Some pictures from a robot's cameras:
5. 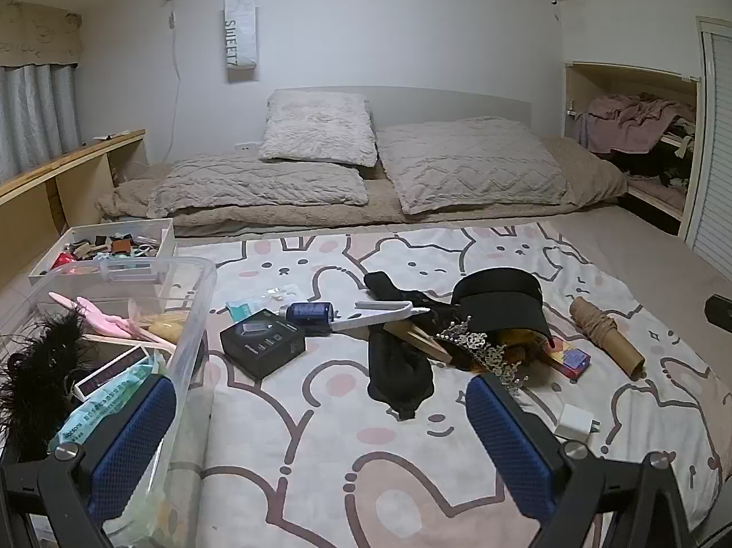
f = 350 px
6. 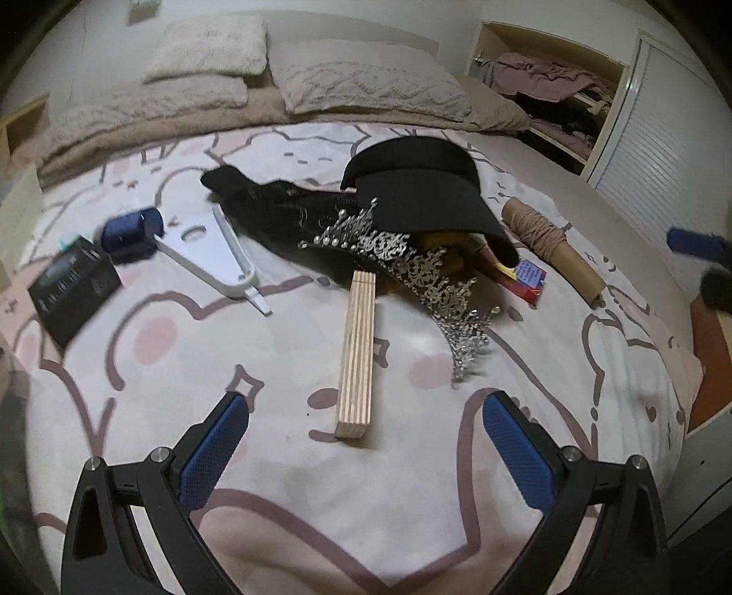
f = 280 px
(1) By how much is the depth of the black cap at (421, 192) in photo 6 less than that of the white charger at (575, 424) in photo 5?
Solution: 10.6 cm
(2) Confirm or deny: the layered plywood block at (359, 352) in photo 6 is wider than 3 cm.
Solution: no
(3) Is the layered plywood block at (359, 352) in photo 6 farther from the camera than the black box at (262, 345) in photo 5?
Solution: no
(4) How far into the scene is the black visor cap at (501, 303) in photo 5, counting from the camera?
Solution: 48.3 cm
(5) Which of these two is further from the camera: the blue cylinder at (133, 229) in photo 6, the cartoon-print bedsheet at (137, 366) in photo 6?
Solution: the blue cylinder
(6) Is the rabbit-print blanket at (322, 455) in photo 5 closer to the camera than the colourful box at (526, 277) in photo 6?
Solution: no
